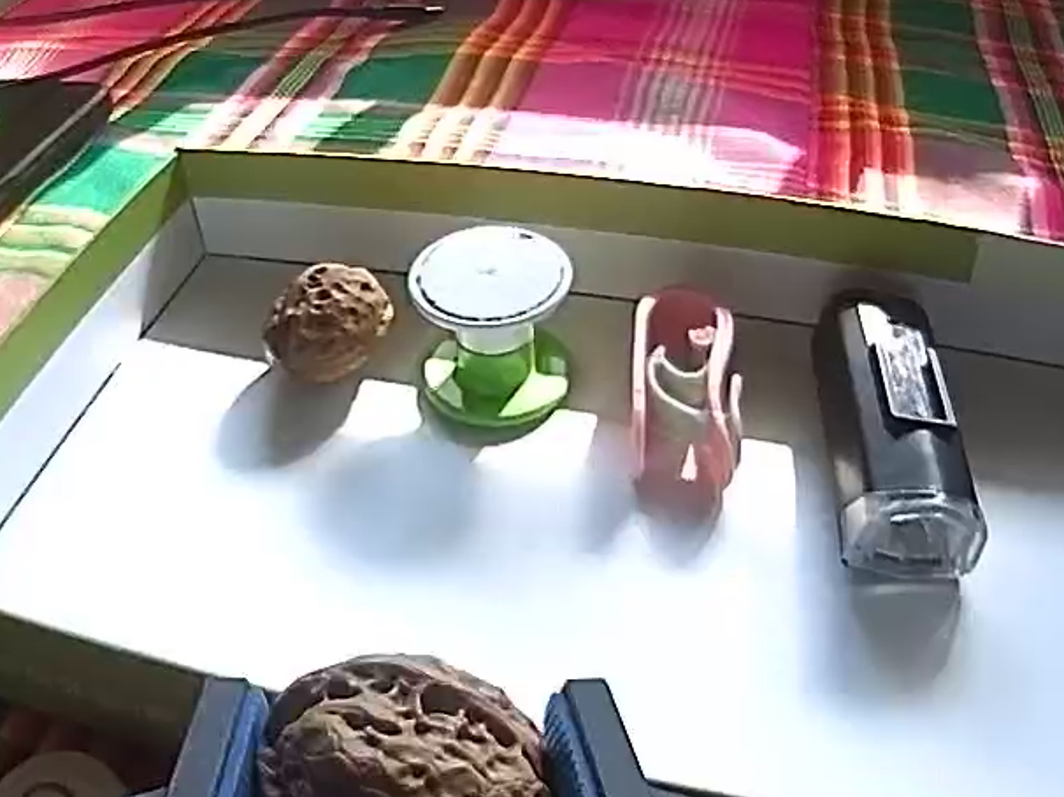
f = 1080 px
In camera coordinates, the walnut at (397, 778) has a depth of 99 mm.
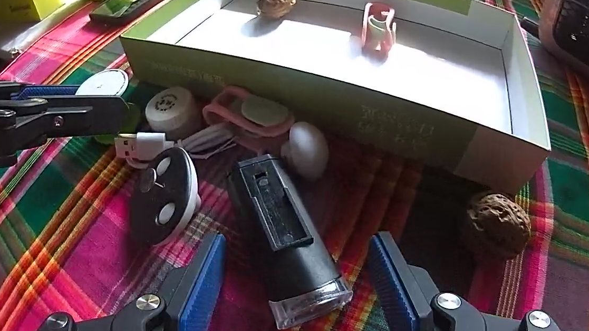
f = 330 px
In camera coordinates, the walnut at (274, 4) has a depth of 221 mm.
